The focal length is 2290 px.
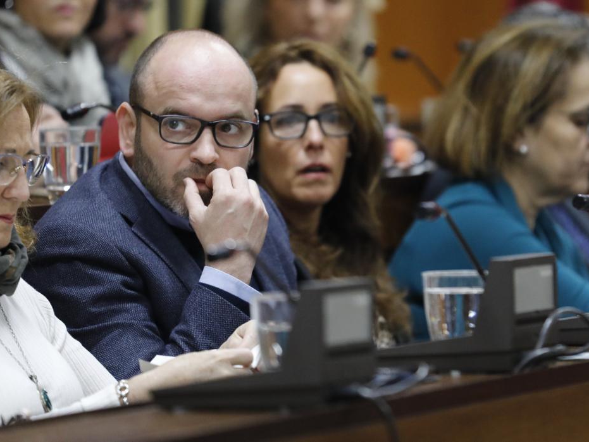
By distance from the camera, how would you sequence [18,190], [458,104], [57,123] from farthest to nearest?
[458,104]
[57,123]
[18,190]

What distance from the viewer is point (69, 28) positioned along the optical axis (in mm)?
7156

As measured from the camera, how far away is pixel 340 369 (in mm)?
2811

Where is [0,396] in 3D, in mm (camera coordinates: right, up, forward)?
(-457, -272, 3550)

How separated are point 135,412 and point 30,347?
0.98m

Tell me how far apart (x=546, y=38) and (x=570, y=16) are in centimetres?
183

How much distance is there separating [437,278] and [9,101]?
63.4 inches

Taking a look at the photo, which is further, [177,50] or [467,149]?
[467,149]

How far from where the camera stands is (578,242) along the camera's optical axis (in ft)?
25.1

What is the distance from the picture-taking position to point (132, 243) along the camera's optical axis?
452 cm

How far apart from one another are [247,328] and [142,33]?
4.90 m

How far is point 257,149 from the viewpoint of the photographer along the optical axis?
6.19 m

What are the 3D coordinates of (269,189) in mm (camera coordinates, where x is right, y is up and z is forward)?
(-67, 85, 6187)

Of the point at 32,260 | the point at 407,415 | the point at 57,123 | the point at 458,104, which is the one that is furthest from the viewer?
the point at 458,104

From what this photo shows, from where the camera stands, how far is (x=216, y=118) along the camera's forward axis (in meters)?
4.75

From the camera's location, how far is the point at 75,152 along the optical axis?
5360 millimetres

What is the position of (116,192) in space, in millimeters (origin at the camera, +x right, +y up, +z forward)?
(-367, 58, 4720)

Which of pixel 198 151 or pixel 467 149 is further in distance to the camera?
pixel 467 149

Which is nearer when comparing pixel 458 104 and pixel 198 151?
pixel 198 151

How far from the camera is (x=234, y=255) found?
439 cm

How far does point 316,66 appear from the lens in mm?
6282

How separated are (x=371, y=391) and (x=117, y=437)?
47 cm

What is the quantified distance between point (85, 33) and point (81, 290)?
348 centimetres
